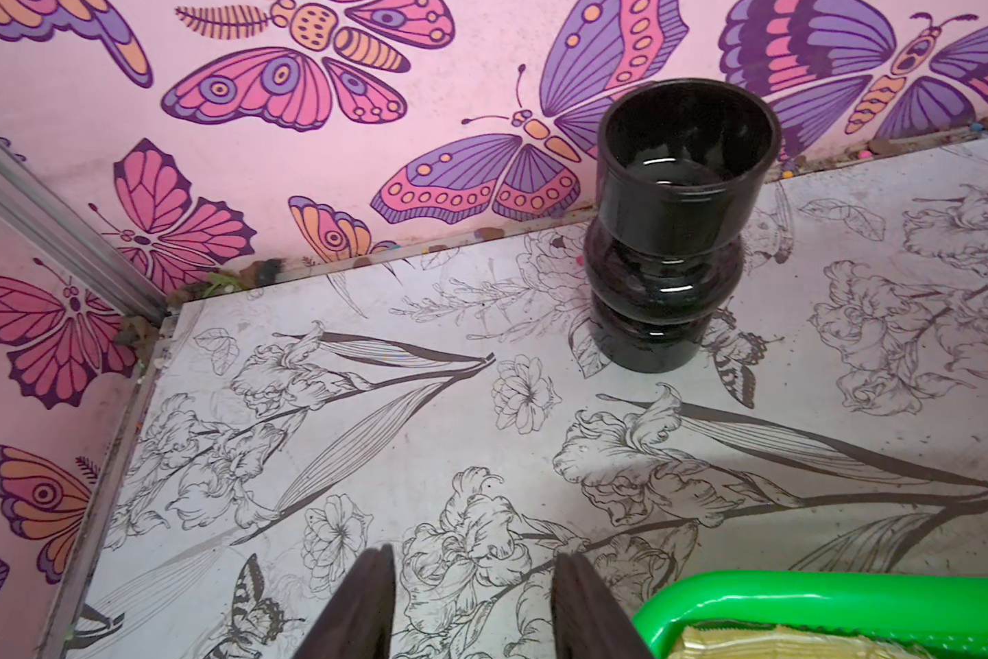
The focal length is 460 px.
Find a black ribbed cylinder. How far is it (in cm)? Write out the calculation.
Position in the image: (690, 135)
Edges: (620, 364), (706, 80)
Size in the image = sqrt((706 - 620)^2 + (364 - 80)^2) = 297 px
Physical size: about 18.9 cm
Distance = focal length * physical size / size in the image = 460 * 18.9 / 297 = 29.3 cm
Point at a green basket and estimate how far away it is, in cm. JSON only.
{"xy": [914, 612], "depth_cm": 19.3}
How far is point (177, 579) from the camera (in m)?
0.348
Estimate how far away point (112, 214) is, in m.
0.464
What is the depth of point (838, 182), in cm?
42.8
